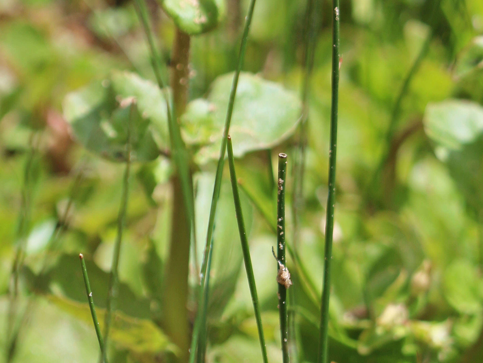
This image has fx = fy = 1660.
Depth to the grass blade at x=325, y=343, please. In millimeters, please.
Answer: 287mm.
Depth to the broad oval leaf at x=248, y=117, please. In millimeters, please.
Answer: 342mm.
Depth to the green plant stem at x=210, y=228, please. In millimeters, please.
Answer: 297mm.
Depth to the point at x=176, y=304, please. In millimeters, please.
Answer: 347mm.
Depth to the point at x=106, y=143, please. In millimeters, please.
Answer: 339mm.
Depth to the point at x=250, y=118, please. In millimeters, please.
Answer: 342mm.
